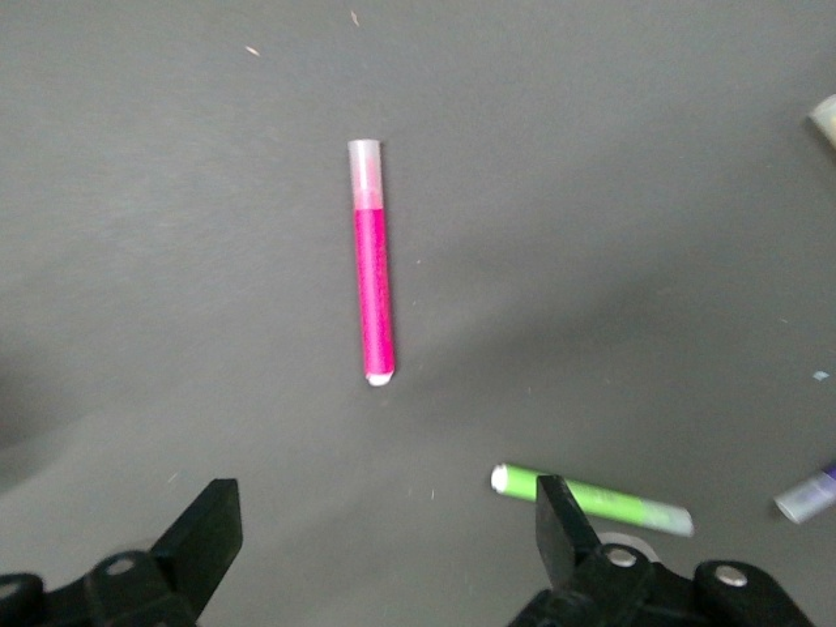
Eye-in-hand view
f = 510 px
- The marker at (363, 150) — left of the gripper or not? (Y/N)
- Y
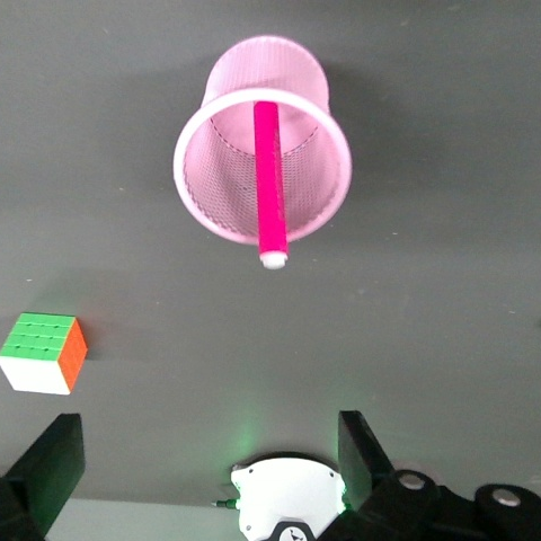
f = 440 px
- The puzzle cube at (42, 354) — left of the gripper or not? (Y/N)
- Y
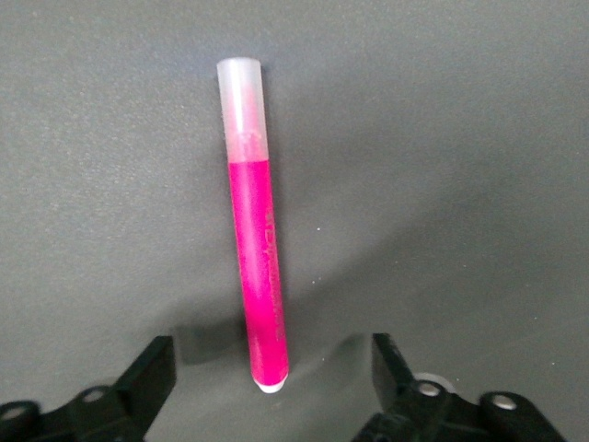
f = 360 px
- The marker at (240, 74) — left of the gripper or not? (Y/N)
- Y
